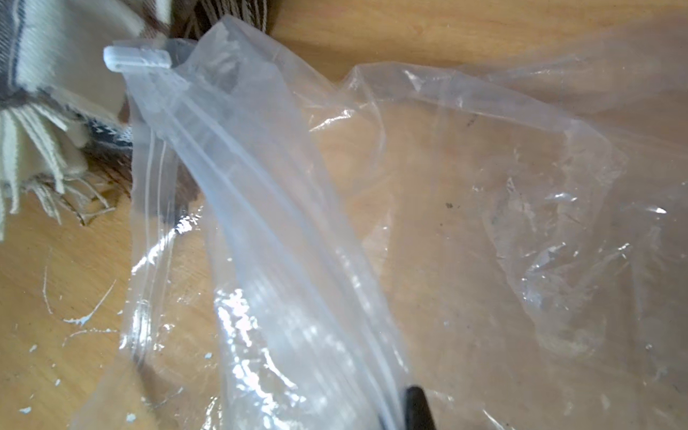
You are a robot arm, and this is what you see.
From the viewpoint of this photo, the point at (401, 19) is 32.8 cm away.
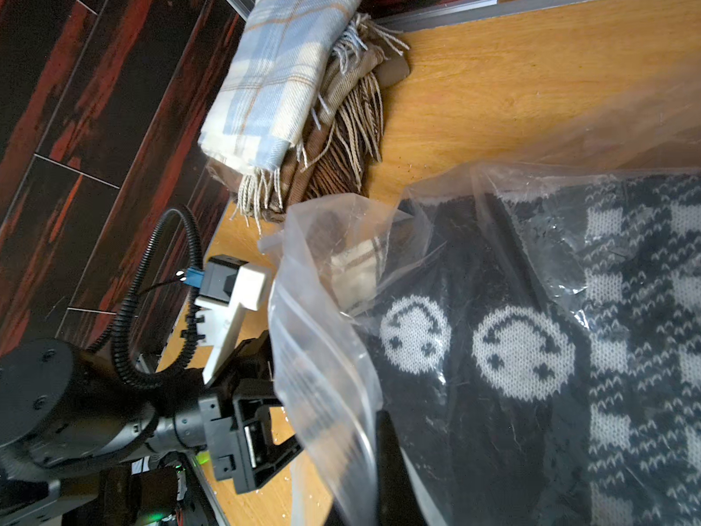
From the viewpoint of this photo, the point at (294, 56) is 35.4 cm away.
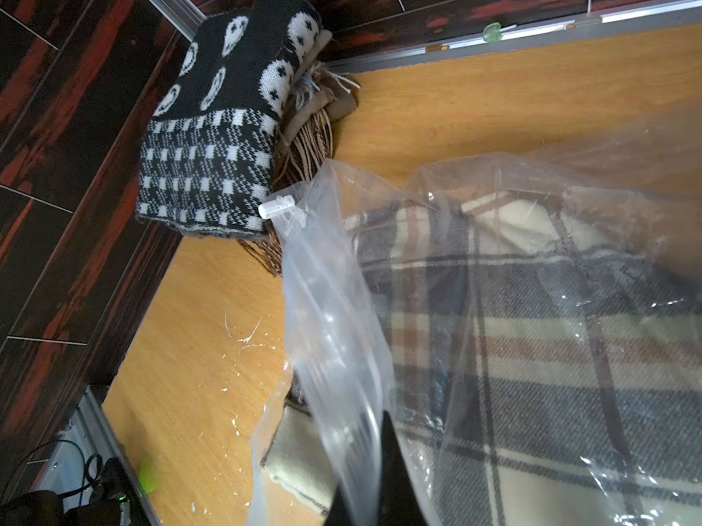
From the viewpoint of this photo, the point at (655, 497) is 13.3 cm away.
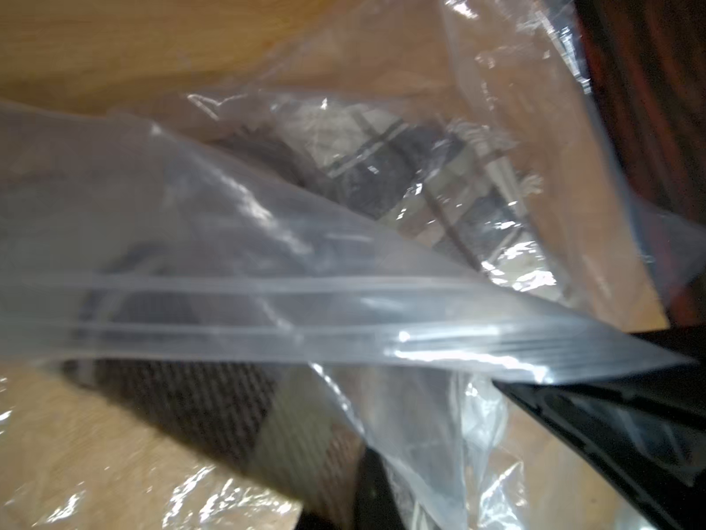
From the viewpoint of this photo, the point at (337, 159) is 24.4 cm away.
